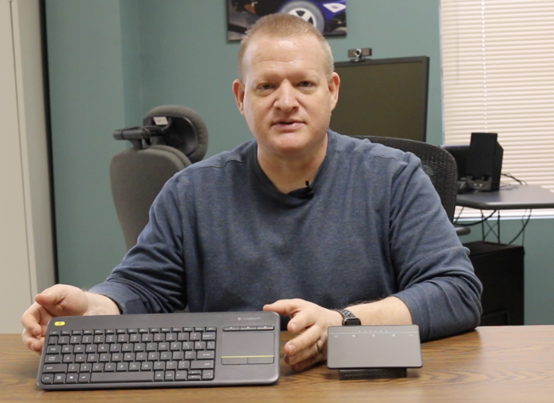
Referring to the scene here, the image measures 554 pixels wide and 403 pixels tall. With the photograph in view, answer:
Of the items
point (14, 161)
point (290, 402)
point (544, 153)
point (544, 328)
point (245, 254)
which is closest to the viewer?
point (290, 402)

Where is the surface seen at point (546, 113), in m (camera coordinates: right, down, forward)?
(1.56, -0.51, 3.89)

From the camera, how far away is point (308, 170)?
1.57 m

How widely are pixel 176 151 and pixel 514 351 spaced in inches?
53.6

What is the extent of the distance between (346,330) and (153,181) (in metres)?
1.24

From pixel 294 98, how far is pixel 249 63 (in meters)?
0.14

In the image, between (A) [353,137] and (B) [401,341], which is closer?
(B) [401,341]

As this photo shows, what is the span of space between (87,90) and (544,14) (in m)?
2.61

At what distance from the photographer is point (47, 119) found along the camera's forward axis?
364 centimetres

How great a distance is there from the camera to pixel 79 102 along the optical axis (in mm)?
3611

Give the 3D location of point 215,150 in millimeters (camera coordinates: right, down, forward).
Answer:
(-359, -301, 3938)

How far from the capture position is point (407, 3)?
381cm

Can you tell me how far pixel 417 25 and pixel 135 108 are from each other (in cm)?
167

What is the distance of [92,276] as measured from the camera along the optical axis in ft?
12.2

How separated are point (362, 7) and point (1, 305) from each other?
2.51 metres

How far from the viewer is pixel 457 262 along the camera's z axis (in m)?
1.32

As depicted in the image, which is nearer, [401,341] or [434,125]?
[401,341]

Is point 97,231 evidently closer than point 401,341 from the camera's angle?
No

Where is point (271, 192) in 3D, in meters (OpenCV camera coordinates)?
(-0.01, -0.02, 1.53)

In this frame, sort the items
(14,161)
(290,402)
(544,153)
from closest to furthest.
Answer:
1. (290,402)
2. (14,161)
3. (544,153)

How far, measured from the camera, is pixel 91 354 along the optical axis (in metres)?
1.05

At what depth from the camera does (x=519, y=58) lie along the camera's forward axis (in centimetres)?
389

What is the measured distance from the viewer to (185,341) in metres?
1.05
